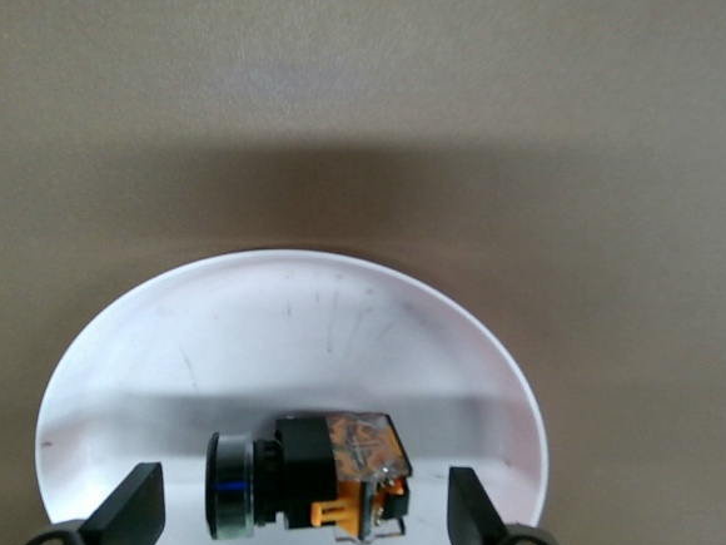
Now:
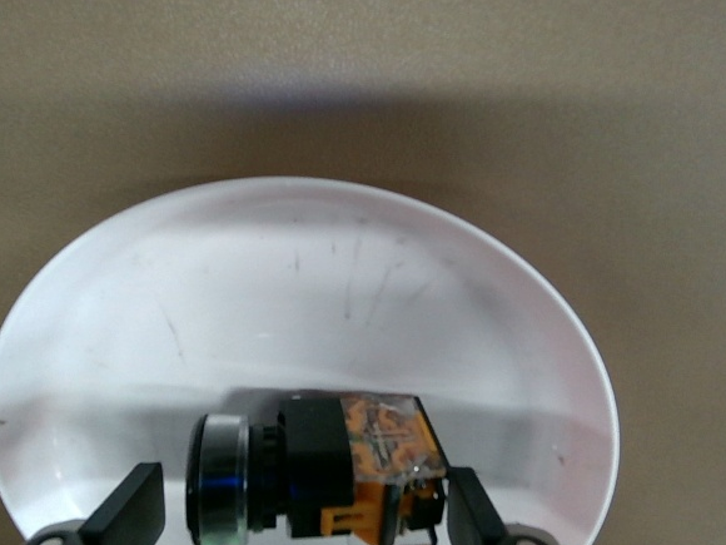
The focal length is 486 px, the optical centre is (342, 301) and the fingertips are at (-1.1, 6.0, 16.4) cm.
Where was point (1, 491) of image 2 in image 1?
[46, 503]
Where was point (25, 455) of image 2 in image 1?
[66, 471]
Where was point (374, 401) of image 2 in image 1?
[353, 419]
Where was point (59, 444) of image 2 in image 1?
[94, 460]
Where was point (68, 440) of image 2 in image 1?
[101, 457]
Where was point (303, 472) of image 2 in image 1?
[297, 475]
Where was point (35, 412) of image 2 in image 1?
[75, 435]
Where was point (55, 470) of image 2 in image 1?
[89, 483]
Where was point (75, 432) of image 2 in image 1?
[108, 450]
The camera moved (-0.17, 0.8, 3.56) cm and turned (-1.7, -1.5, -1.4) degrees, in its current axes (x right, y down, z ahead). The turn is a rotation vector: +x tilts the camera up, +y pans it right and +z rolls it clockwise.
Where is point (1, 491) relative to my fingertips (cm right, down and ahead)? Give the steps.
In image 1: (46, 503)
Lens distortion: small
Without the rotation = (46, 503) rotated by (1.7, 1.5, 1.4) degrees = (62, 476)
Parallax in x = 62 - 1 = 61 px
Pixels from centre = 62 - 342 = -280 px
Depth = (focal length * move right - pixels from centre * move ahead) / parallax = (486 * (-0.17) - (-280) * 3.56) / 61 = (-82.62 - (-996.8)) / 61 = 914.18 / 61 = 15.0 cm
Right of the camera ~ -10.7 cm
Down from the camera ~ 5.9 cm
From the fingertips = (right, down, depth) - fingertips = (-10.7, 5.9, 15.0) - (-1.1, 6.0, 16.4) = (-9.6, -0.1, -1.4) cm
If I closed now, would that point be between the fingertips? no
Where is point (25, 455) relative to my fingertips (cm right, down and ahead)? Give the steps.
In image 1: (66, 471)
Lens distortion: small
Without the rotation = (66, 471) rotated by (1.7, 1.5, 1.4) degrees = (81, 446)
Parallax in x = 81 - 25 = 56 px
Pixels from centre = 81 - 342 = -261 px
Depth = (focal length * move right - pixels from centre * move ahead) / parallax = (486 * (-0.17) - (-261) * 3.56) / 56 = (-82.62 - (-929.16)) / 56 = 846.54 / 56 = 15.1 cm
Right of the camera ~ -10.0 cm
Down from the camera ~ 4.8 cm
From the fingertips = (right, down, depth) - fingertips = (-10.0, 4.8, 15.1) - (-1.1, 6.0, 16.4) = (-8.9, -1.2, -1.3) cm
If I closed now, would that point be between the fingertips? no
